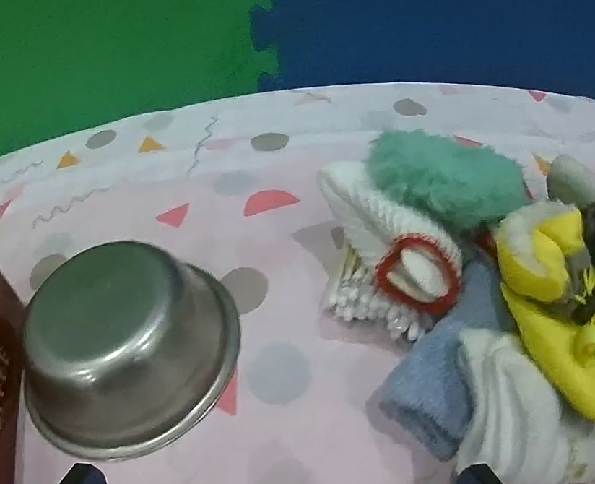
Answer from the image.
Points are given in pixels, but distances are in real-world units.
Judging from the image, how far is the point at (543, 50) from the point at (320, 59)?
That's roughly 26.3 centimetres.
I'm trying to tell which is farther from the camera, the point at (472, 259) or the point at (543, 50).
It would be the point at (543, 50).
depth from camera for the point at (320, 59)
Somewhere near 44.4 centimetres.
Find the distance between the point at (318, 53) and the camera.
Somewhere near 43.9 centimetres.
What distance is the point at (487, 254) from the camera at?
Depth: 20.5 centimetres.
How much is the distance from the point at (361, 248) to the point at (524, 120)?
That's roughly 29.9 centimetres.
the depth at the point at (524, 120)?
40.5 centimetres, roughly.
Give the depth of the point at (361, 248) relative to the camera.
22.8 centimetres.
